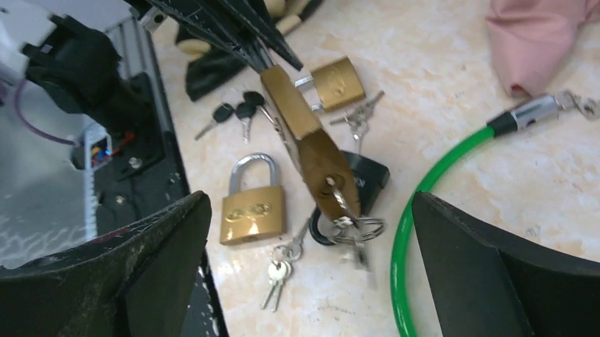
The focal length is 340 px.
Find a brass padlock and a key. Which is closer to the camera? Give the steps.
Brass padlock: pixel (253, 207), depth ≈ 33.7 cm
Key: pixel (223, 112), depth ≈ 44.1 cm
Compare the depths: 33.7 < 44.1
Answer: brass padlock
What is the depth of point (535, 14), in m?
0.337
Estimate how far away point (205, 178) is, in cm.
39.6
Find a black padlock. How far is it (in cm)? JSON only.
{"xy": [370, 171], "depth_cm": 30.8}
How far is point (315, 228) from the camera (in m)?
0.310
